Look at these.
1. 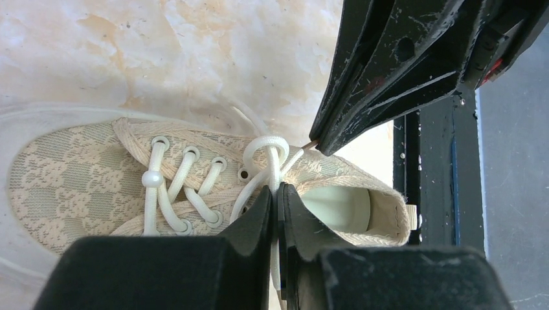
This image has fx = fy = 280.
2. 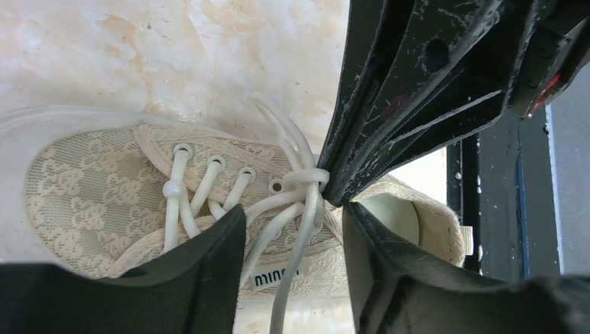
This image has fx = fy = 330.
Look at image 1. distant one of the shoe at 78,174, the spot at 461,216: The spot at 461,216
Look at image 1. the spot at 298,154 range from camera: 16 centimetres
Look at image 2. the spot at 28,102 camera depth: 17 centimetres
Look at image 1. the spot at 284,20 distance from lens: 25 centimetres
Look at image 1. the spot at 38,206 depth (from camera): 12 centimetres
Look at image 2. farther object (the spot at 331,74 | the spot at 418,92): The spot at 331,74
